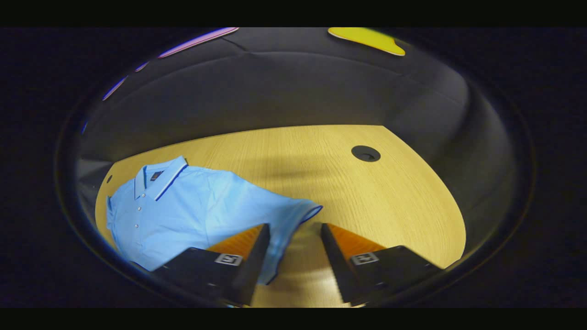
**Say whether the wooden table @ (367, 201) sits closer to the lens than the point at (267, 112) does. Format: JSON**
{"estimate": true}

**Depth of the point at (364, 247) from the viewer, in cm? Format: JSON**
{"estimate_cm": 8.5}

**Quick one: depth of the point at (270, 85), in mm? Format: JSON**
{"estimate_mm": 217}

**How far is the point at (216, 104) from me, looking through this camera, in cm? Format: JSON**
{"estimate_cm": 22.9}

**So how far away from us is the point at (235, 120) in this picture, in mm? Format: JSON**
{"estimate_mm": 283}

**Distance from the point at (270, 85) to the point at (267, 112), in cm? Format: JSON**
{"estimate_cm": 7.6}

